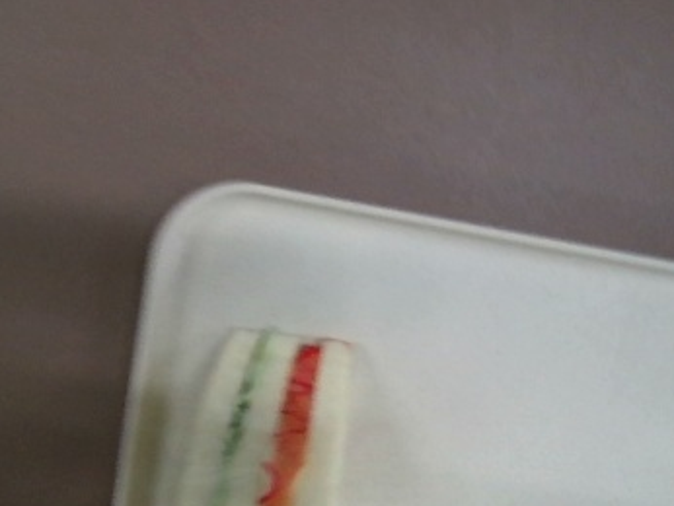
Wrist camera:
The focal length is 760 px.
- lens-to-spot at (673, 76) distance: 11.4 in
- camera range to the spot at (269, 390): 11.2 in
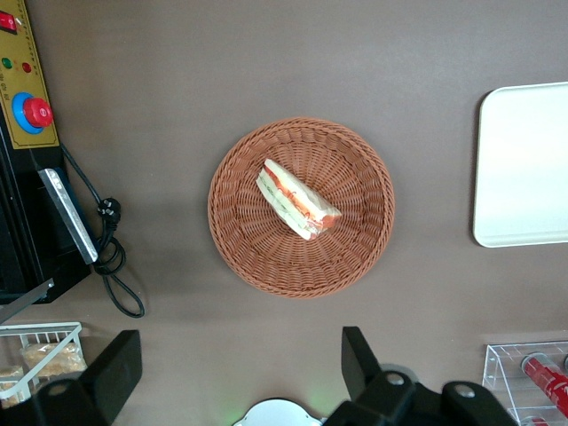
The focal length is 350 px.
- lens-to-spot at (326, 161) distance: 22.0 in
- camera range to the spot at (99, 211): 22.7 in
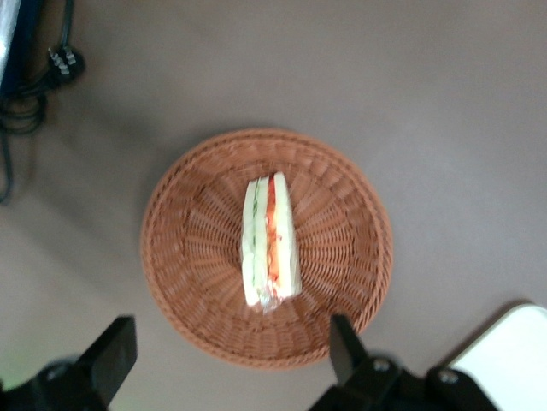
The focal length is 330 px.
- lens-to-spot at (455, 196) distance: 16.1 in
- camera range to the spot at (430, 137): 15.6 in
